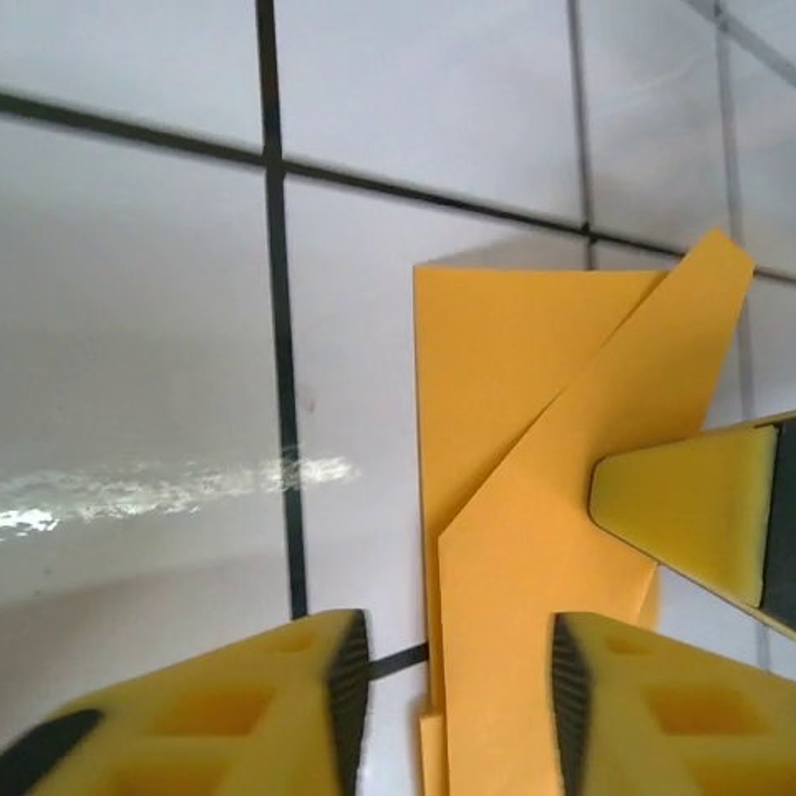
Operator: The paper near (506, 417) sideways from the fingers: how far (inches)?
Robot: Right: 0.4 inches.
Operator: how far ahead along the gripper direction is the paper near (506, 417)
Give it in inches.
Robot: 2.7 inches.
